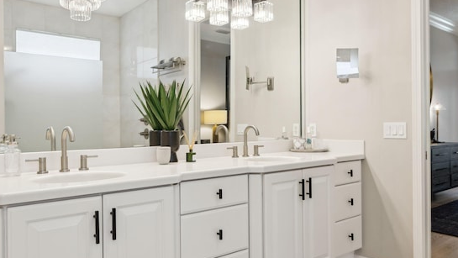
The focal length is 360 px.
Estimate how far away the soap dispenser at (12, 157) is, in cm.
164.3
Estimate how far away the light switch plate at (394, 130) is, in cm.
239.1
